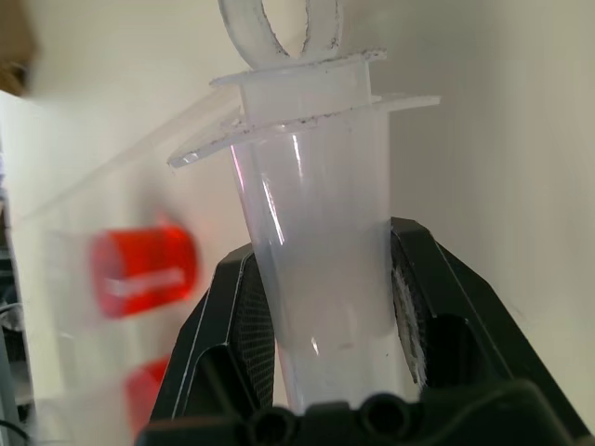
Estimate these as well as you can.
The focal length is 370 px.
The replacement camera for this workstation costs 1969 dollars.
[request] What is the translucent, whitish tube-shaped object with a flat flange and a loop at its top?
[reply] It is a plastic syringe.
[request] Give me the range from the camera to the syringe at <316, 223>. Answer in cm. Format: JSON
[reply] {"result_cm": 7.6}
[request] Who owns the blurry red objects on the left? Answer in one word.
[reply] Unknown
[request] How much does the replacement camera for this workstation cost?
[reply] The replacement camera costs 1969 dollars.
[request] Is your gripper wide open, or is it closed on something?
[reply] My gripper is closed on an object, with its black fingers on either side of it.
